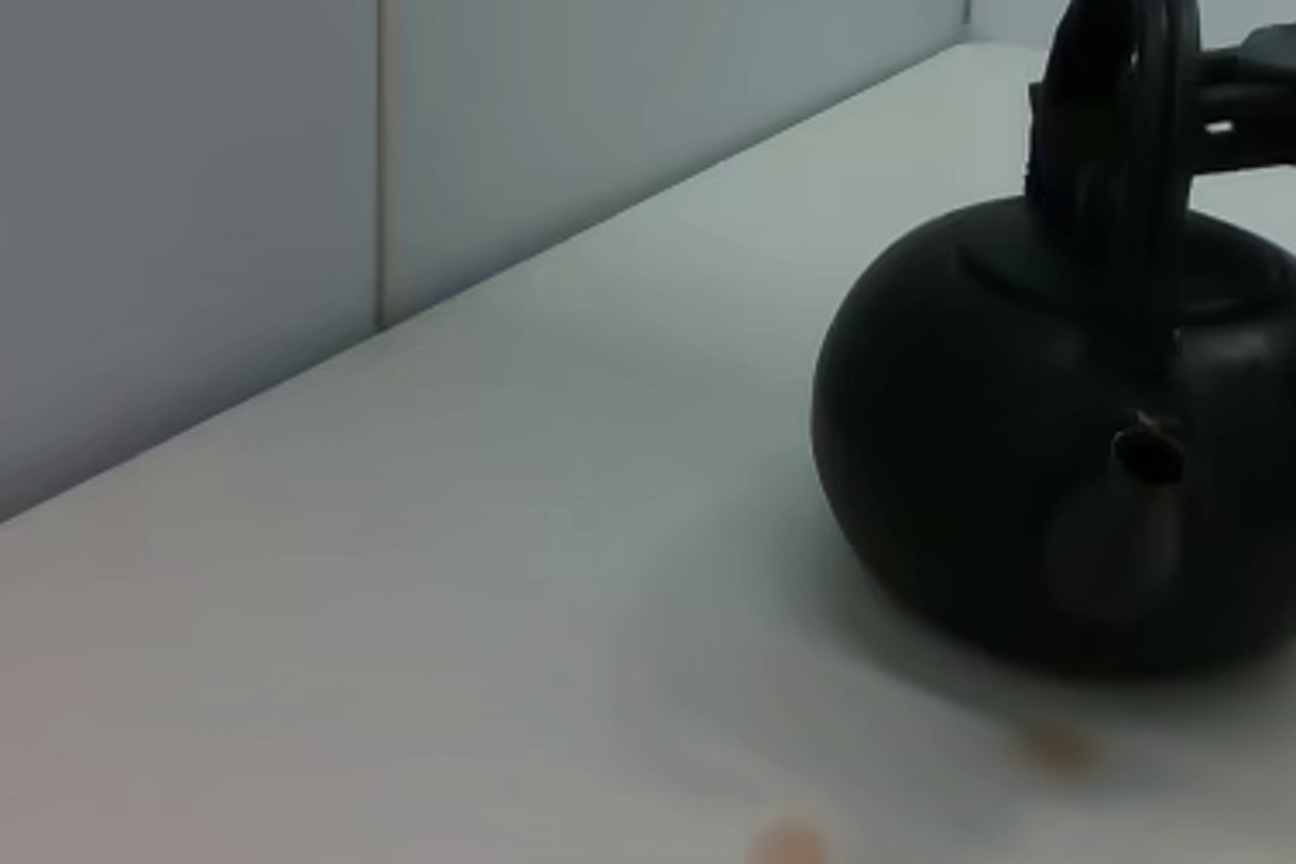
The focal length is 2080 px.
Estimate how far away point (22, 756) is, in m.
0.427
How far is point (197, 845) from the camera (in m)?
0.404
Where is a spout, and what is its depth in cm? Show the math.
Pixel: (1112, 540)
Edges: (1058, 519), (1182, 525)
Apparent size = √((1182 - 1058)² + (525 - 519)²) = 124 px
Physical size ≈ 2.4 cm
Distance = focal length × physical size / apparent size = 2080 × 2.4 / 124 = 40.3 cm
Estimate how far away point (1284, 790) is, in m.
0.437
